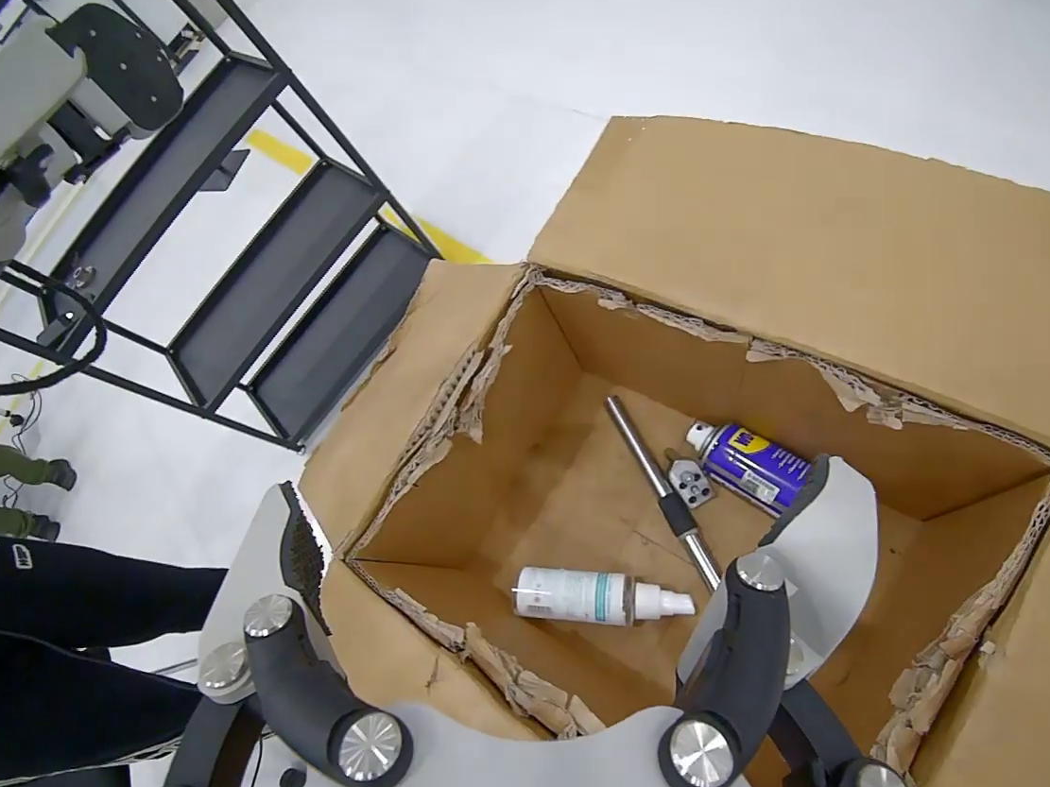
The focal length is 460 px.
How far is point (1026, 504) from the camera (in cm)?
18.9
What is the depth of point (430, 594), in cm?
30.6
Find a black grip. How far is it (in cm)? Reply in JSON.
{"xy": [677, 514], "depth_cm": 35.3}
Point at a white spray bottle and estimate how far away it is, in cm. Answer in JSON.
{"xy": [591, 597], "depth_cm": 34.1}
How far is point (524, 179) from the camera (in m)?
1.521
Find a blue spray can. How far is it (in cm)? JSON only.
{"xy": [753, 466], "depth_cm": 32.3}
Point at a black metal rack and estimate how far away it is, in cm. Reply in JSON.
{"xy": [258, 268], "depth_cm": 123.3}
